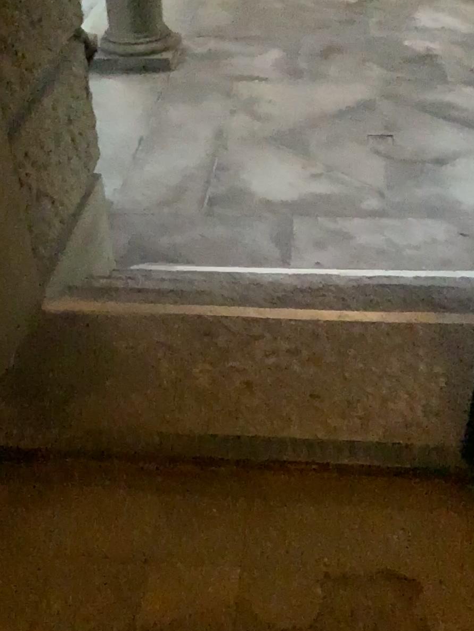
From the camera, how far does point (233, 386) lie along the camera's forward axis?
85.9 inches

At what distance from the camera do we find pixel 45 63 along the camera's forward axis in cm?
262

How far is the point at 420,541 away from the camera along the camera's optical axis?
179 centimetres

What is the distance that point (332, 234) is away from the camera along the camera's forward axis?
4.36m

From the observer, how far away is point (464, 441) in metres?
1.92

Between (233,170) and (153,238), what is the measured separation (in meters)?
0.90

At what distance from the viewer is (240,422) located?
2.05 metres

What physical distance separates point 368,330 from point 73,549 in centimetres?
105

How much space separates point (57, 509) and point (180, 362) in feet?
1.85

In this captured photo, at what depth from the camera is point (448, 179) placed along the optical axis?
4.80m

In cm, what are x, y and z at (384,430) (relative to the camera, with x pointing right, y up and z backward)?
(35, -27, -202)

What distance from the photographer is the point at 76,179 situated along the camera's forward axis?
3.04 m

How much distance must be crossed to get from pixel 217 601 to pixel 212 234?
287cm

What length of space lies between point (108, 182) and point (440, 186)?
186 centimetres

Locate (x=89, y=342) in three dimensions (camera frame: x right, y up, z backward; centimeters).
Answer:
(-42, -8, -237)

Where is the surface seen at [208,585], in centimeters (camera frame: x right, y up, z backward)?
(-6, -55, -171)

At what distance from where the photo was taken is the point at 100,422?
206cm
